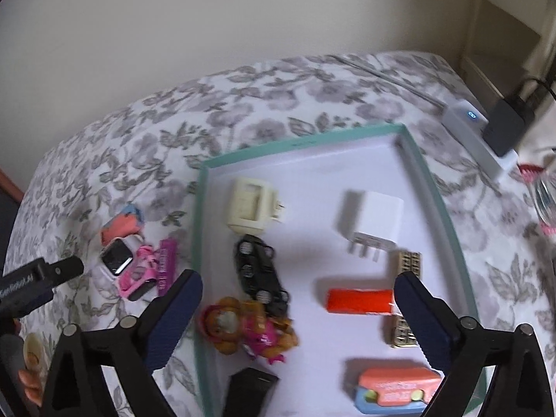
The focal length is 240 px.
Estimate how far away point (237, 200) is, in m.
0.22
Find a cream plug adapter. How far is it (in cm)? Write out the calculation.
Location: (249, 210)
Edges: (229, 203), (279, 212)
Size in pixels = √((279 − 229)² + (212 − 203)²) = 51 px
Actual size ≈ 4.7 cm
Distance = focal length × actual size / size in pixels = 240 × 4.7 / 51 = 22.1 cm
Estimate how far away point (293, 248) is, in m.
0.22
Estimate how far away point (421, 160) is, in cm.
21.7
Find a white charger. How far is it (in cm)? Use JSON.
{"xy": [374, 223], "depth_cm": 19.0}
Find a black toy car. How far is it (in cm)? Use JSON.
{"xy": [261, 272], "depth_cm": 18.4}
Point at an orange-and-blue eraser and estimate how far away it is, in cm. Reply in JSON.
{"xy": [392, 389], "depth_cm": 12.7}
